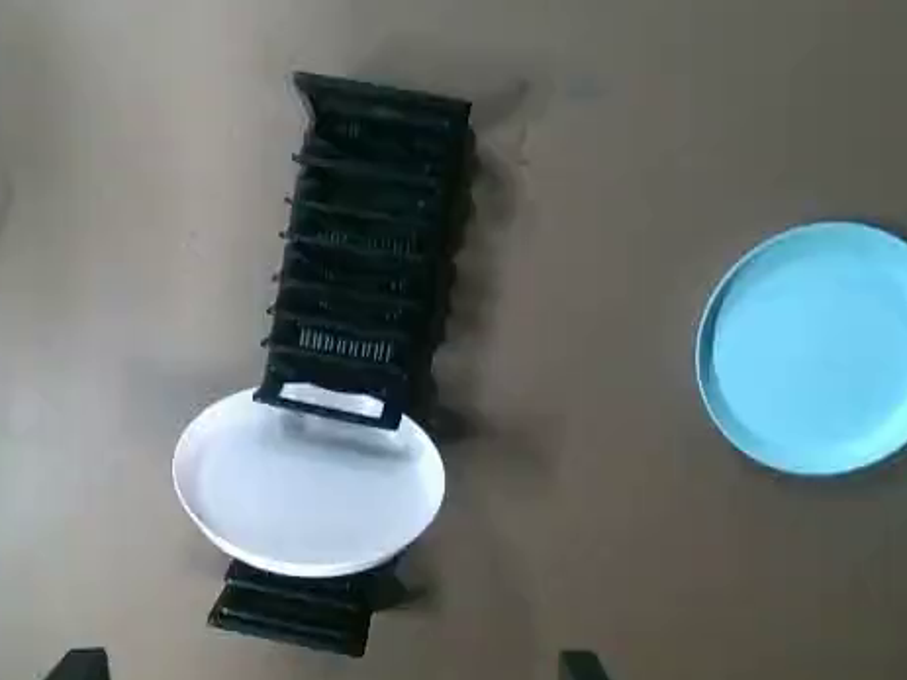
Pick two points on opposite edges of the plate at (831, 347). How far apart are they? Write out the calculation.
Real size ~ 18.9 cm
Opposite edges: (828, 222), (828, 475)
Apparent size = 475 - 222 = 253 px
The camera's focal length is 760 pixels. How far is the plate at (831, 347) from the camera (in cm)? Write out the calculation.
Distance = focal length * real size / apparent size = 760 * 18.9 / 253 = 56.8 cm
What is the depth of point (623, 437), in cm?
59.5
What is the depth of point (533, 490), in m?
0.608
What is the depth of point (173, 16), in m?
0.577
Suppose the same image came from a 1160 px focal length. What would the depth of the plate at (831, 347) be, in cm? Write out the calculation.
Distance = focal length * real size / apparent size = 1160 * 18.9 / 253 = 86.7 cm
